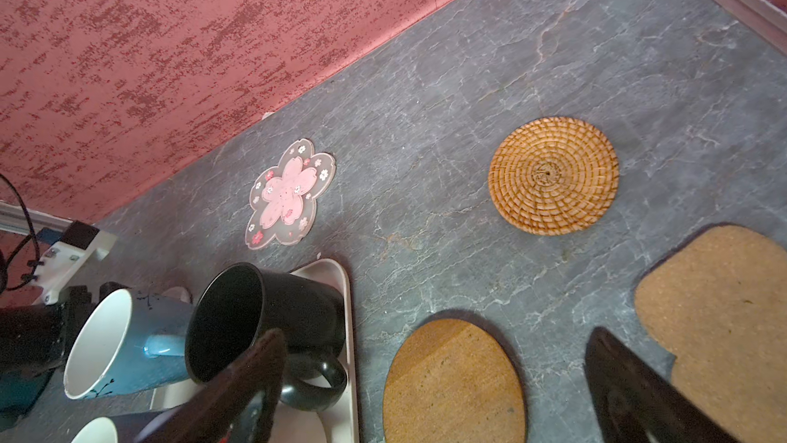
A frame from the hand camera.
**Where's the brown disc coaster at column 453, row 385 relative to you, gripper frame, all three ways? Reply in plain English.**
0.6 inches right, 5.5 inches down and 2.9 inches forward from the fingertips.

